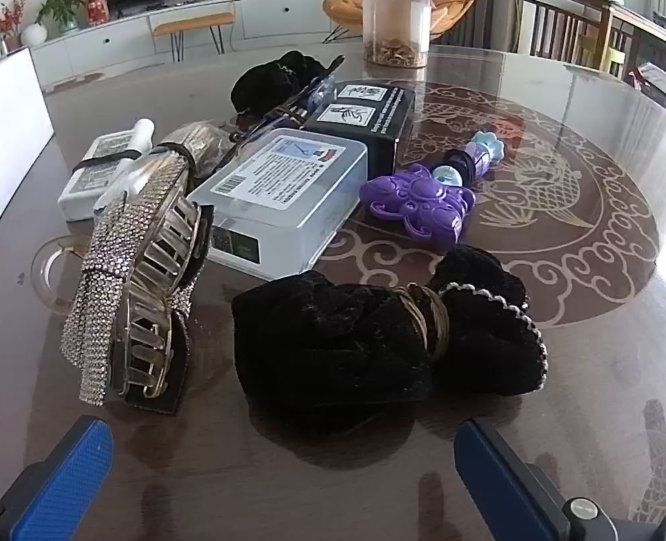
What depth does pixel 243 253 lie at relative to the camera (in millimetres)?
179

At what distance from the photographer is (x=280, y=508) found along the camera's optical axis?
11.3cm

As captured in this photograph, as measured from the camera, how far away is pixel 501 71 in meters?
0.505

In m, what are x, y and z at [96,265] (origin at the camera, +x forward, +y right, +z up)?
(0.116, -0.075, 0.003)

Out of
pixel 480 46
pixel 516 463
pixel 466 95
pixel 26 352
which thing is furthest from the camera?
pixel 480 46

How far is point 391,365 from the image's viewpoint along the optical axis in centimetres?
11.7

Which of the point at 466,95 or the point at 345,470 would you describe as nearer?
the point at 345,470

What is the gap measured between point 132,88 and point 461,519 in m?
0.524

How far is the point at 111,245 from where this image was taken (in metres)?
0.122

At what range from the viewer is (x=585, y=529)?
2.14 inches

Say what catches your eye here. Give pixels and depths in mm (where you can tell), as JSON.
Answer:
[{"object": "black box", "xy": [366, 116], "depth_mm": 245}, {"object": "purple toy", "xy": [423, 197], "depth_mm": 205}, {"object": "black velvet hair tie", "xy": [384, 339]}, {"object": "clear plastic box", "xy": [283, 193]}, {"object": "clear jar", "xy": [395, 19]}]

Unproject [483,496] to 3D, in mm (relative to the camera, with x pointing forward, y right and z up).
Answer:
(86, 39, -54)

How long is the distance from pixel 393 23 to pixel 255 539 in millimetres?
515

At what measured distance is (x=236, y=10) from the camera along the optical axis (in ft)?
7.479

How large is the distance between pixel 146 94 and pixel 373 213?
346 millimetres

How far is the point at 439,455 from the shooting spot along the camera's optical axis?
0.129 m

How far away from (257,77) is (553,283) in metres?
0.266

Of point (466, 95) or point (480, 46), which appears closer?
point (466, 95)
